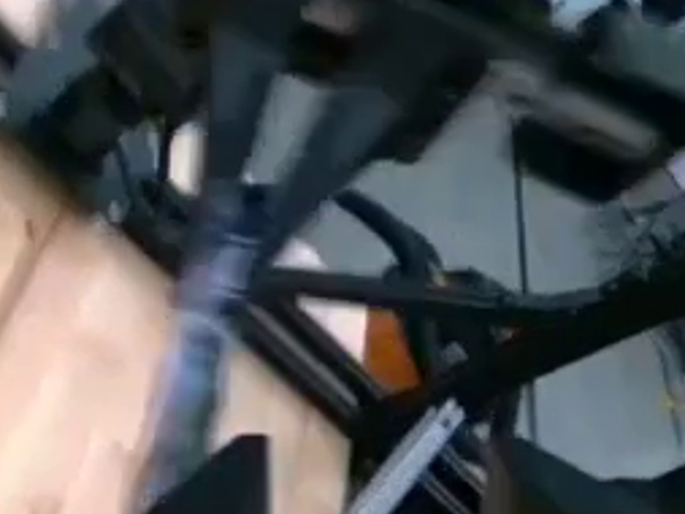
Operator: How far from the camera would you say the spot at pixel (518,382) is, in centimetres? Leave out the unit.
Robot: 72.3
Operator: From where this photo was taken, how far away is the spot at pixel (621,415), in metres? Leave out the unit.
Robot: 4.326
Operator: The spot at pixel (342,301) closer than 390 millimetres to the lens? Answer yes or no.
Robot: No.
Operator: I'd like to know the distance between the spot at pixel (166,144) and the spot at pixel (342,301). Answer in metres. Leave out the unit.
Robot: 0.189
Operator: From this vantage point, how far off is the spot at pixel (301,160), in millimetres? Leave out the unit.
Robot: 198
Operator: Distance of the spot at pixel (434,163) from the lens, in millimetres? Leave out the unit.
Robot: 3693
